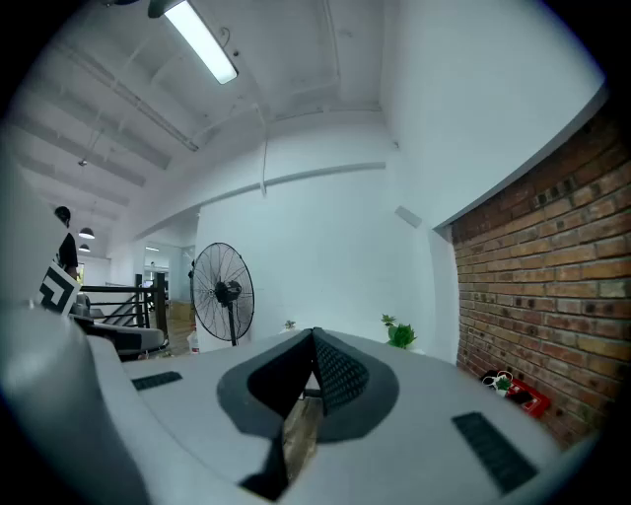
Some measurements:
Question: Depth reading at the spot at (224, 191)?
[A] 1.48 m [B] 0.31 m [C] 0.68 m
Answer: A

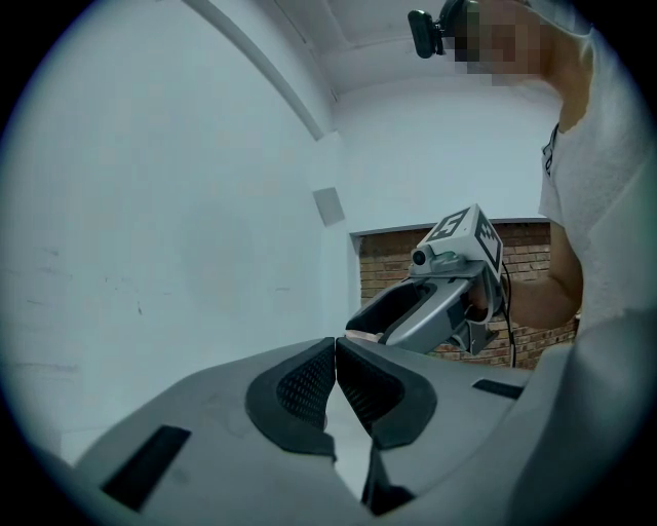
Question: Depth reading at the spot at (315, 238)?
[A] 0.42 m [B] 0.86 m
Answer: B

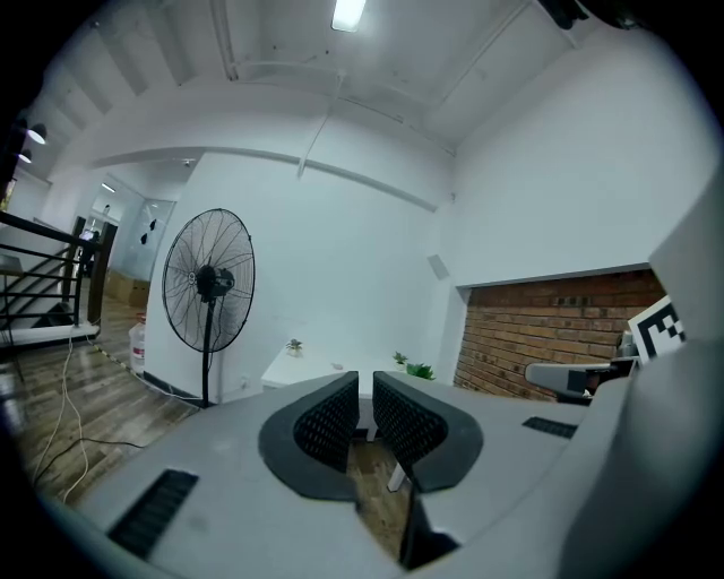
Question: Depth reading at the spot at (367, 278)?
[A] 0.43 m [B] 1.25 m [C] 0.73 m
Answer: B

